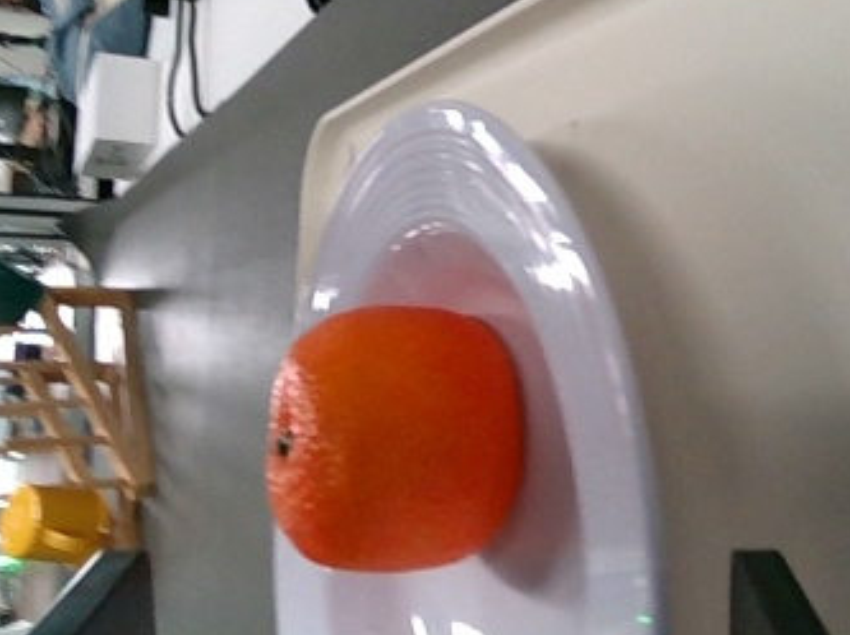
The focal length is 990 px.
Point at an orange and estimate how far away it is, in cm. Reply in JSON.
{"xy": [394, 424], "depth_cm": 23.4}
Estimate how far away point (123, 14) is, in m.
1.080
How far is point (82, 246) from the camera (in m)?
1.355
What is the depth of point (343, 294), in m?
0.320
